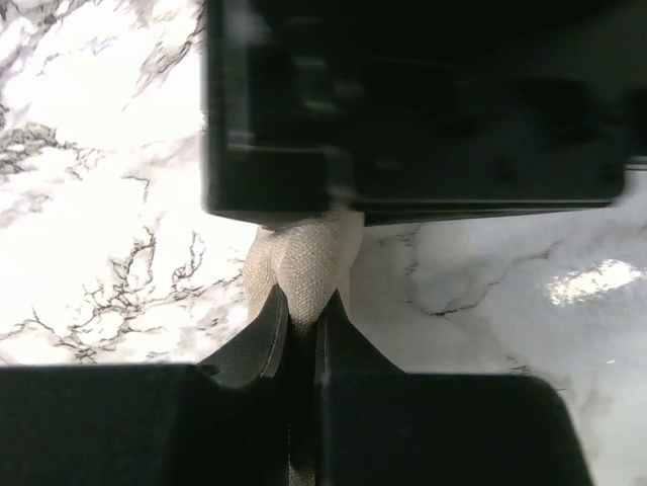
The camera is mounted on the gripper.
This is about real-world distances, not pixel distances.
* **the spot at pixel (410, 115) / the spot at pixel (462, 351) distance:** 5.2 inches
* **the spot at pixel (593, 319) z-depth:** 5.7 inches
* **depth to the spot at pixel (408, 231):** 6.3 inches
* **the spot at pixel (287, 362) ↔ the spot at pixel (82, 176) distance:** 6.8 inches
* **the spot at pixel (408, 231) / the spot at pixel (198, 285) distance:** 4.0 inches
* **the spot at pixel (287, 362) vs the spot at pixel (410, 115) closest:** the spot at pixel (410, 115)
